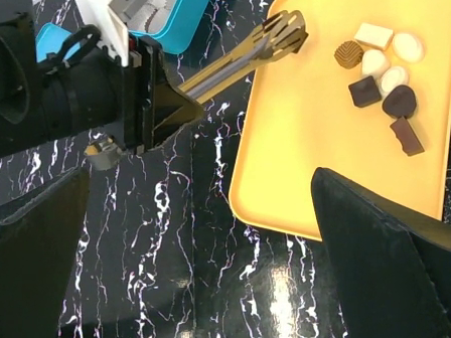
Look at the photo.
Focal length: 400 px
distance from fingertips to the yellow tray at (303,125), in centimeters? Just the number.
33.2

